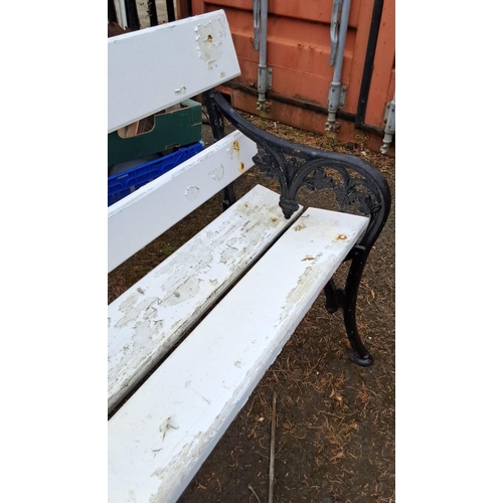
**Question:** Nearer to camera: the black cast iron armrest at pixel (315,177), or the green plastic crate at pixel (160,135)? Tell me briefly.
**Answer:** The black cast iron armrest is in front.

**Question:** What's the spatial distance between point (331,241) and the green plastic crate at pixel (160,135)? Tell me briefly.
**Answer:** My estimate is 86 cm.

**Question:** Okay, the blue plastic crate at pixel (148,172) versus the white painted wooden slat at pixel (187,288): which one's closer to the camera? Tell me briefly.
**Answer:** The white painted wooden slat.

